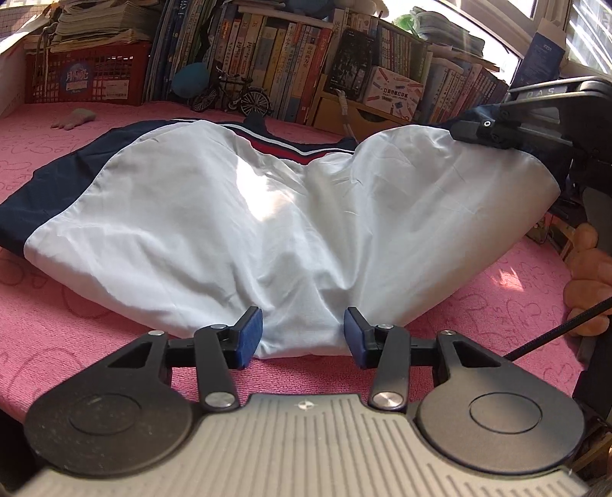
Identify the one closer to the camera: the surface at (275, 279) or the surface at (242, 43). the surface at (275, 279)
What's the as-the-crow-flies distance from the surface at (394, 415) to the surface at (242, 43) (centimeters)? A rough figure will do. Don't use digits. sixty-four centimetres
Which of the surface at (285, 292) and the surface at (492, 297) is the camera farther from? the surface at (492, 297)
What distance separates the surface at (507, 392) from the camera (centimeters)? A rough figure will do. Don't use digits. five centimetres
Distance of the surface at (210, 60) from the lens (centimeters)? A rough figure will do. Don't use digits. forty-seven centimetres
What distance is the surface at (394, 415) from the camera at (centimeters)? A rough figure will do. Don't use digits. five centimetres
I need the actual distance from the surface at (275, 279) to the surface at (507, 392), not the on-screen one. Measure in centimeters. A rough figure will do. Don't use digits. fifteen centimetres
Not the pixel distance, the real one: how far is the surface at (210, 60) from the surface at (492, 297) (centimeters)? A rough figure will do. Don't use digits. sixty-three centimetres
